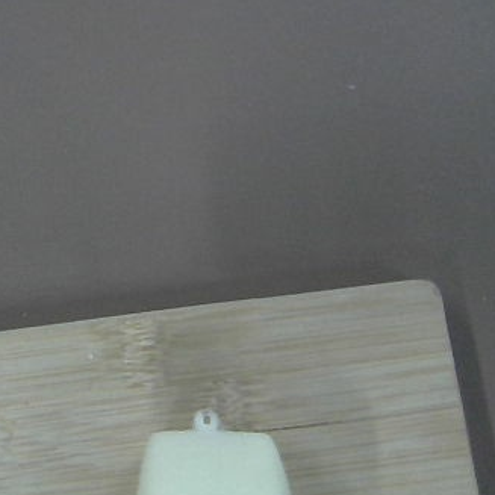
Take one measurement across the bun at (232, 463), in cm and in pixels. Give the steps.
Physical span ≈ 3.2 cm
Endpoints: (141, 463), (283, 463)
Span in pixels = 283 - 141 = 142 px
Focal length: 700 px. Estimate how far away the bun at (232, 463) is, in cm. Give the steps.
Distance = focal length × physical span / span in pixels = 700 × 3.2 / 142 = 15.8 cm
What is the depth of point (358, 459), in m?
0.187
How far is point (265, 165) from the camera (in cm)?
21.8
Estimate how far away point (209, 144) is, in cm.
21.9
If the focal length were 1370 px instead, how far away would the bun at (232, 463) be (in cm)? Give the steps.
Distance = focal length × physical span / span in pixels = 1370 × 3.2 / 142 = 30.9 cm
